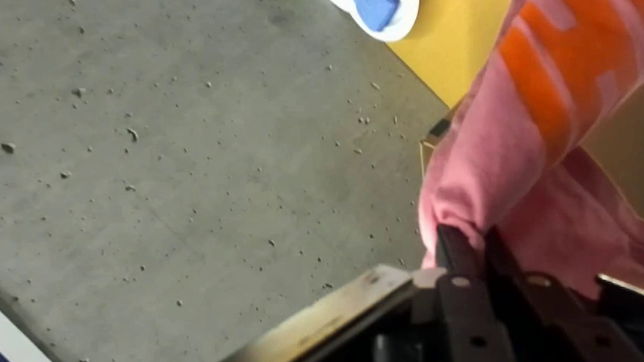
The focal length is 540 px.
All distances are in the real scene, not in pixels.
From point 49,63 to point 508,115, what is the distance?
693mm

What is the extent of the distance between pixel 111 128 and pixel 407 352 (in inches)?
25.97

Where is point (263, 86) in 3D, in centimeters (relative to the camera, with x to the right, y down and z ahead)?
(-8.1, -13.5, 78.8)

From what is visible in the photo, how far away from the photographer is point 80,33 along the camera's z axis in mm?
735

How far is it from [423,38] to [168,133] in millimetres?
394

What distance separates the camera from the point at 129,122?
71.5 centimetres

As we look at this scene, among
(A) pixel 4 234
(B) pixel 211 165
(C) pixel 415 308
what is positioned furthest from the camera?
(B) pixel 211 165

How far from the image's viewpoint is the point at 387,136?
81.9cm

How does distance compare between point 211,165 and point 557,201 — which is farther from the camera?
point 211,165

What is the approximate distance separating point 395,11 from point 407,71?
0.357ft

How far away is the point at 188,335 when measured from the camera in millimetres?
655

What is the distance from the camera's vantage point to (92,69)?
725mm

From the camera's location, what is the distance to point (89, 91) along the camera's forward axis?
0.71m

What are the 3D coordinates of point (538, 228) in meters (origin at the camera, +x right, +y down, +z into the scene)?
(0.066, 0.015, 0.157)

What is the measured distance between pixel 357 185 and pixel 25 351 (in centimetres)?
44.4

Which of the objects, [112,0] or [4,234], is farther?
[112,0]

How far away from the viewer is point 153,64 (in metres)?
0.75

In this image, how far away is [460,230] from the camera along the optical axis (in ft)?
0.49

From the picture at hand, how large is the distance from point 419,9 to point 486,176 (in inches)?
27.11

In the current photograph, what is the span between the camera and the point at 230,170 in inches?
28.82

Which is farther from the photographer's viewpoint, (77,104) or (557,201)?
(77,104)

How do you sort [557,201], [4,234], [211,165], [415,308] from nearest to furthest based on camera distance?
[415,308] < [557,201] < [4,234] < [211,165]

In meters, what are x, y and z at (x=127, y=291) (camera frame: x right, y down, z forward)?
(-0.226, 0.130, 0.652)
